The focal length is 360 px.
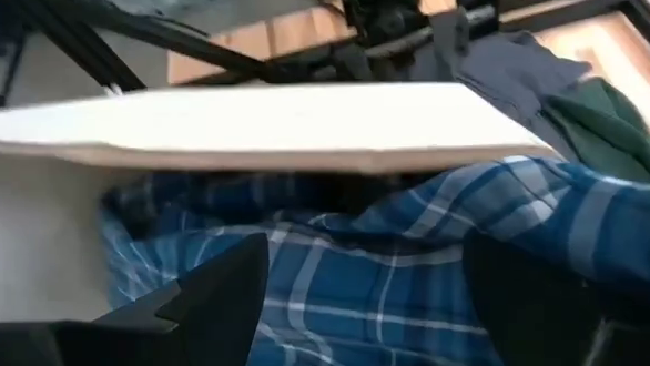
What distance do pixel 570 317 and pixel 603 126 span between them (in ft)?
1.453

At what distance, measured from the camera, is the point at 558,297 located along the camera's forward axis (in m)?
0.066

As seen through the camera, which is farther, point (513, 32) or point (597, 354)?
point (513, 32)

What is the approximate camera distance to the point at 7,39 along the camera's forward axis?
2567mm

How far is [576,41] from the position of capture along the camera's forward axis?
1.683 ft

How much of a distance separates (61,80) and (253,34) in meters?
2.209

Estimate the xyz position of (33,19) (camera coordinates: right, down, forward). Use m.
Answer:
(-0.315, -0.177, 0.399)

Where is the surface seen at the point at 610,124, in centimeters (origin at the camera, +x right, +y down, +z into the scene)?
(32.4, -6.6, 39.5)

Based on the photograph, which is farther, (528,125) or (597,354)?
(528,125)

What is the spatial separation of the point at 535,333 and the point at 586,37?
608 millimetres

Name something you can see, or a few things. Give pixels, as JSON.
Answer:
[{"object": "plaid shirt", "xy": [420, 285]}]

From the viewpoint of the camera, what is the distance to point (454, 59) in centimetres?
30.8

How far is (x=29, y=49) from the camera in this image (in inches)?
96.81

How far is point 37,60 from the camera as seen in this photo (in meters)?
2.384

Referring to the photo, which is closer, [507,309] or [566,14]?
[507,309]

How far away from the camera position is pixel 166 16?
232.3 cm

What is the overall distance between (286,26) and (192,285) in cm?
65.7

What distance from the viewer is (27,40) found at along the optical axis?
2.515 meters
